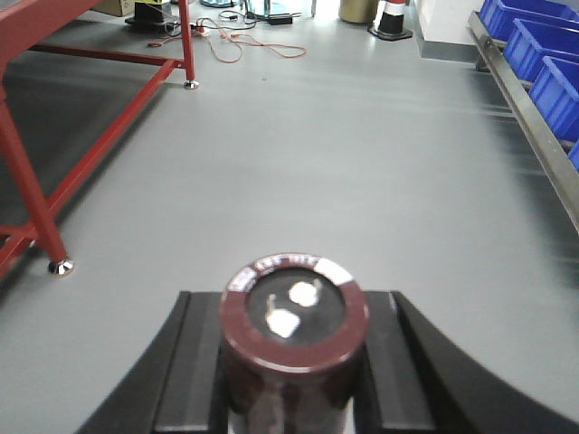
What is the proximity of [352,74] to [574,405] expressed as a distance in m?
1.900

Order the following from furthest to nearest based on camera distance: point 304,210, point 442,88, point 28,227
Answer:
1. point 442,88
2. point 304,210
3. point 28,227

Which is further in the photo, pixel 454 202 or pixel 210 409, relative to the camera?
pixel 454 202

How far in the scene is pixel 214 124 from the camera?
2139mm

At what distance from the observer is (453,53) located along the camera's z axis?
8.952 feet

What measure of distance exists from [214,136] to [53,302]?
3.233 feet

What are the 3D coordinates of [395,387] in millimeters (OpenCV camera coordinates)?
(23, 41, 99)

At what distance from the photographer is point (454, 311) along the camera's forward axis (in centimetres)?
144.3

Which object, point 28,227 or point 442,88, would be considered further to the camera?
point 442,88

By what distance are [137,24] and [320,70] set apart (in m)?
1.199

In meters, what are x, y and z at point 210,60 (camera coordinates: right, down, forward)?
(-0.462, -0.831, 2.616)

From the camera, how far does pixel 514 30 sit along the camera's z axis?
6.601 ft

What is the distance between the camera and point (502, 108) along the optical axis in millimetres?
2359

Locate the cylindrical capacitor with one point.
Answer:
[295,335]

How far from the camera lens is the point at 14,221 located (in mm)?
1639

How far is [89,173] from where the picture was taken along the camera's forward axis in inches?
66.73

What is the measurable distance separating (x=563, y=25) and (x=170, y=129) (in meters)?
1.894

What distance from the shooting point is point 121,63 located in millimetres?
2531
